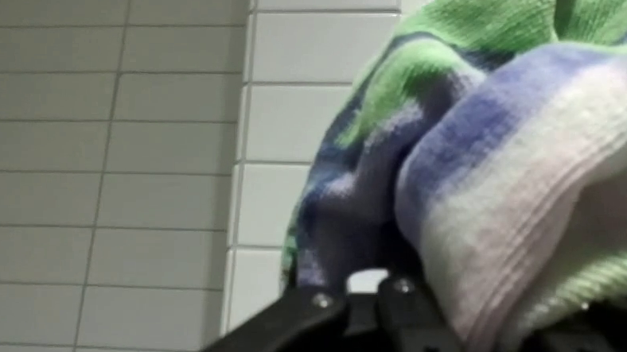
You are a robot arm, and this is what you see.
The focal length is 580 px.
- In this picture, how far from the camera is the striped towel at (534, 123)?
[A] 22.5 centimetres
[B] 2.1 centimetres
[C] 4.7 centimetres
[D] 10.3 centimetres
- D
- Tell me how far into the scene the surface at (441, 326) sits, measured from the camera.
[A] 10.4 centimetres
[B] 4.8 centimetres
- A
- For this image, determine the depth of the surface at (453, 292).
[A] 15.7 centimetres
[B] 22.7 centimetres
[C] 10.9 centimetres
[D] 7.6 centimetres
- C
